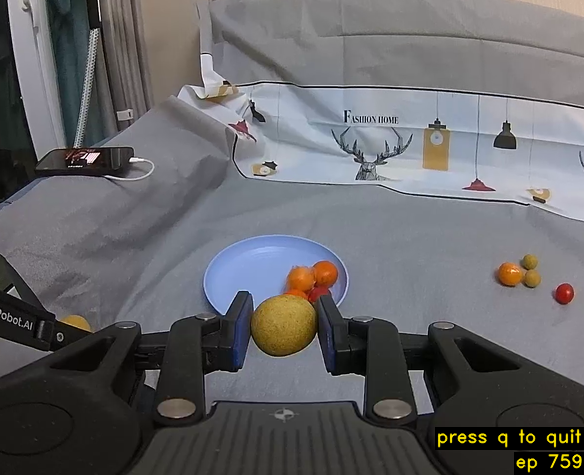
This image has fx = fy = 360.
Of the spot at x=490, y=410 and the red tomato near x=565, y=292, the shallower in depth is the spot at x=490, y=410.
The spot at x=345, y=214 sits sixty-seven centimetres from the camera.
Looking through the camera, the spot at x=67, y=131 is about ninety-nine centimetres away.
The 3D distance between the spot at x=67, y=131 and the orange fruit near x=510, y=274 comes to one hundred twenty-four centimetres.
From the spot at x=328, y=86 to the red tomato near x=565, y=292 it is sixty-five centimetres.
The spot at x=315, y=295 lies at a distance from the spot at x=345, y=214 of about twenty-five centimetres.
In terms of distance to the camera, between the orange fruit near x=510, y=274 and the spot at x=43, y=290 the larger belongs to the orange fruit near x=510, y=274.
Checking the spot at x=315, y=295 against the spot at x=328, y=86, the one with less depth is the spot at x=315, y=295.
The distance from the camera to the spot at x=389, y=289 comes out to fifty-one centimetres.
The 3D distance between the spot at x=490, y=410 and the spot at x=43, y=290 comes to forty-six centimetres.
